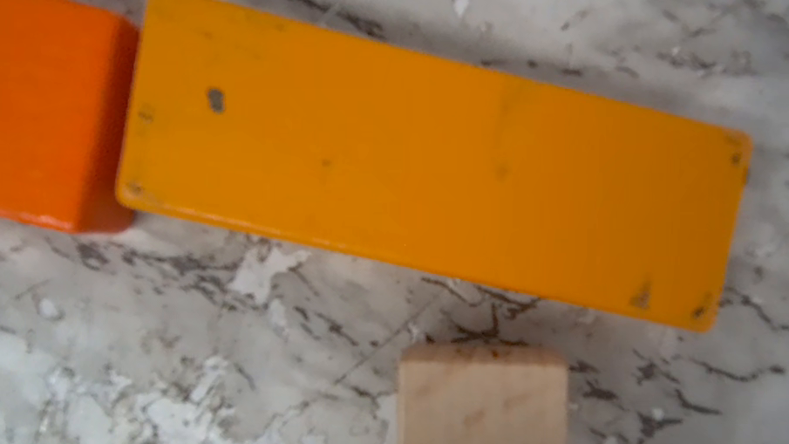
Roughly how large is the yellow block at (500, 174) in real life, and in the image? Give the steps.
True size ≈ 8.6 cm
Endpoints: (132, 94), (733, 225)
Apparent size = √((733 - 132)² + (225 - 94)²) = 615 px
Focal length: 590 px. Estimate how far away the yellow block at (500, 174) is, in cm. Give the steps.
Depth = focal length · true size / apparent size = 590 · 8.6 / 615 = 8.3 cm
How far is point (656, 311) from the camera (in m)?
0.085
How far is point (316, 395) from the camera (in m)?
0.097
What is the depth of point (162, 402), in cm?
9.6
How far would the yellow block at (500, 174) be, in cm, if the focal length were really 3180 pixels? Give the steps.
Depth = focal length · true size / apparent size = 3180 · 8.6 / 615 = 44.5 cm
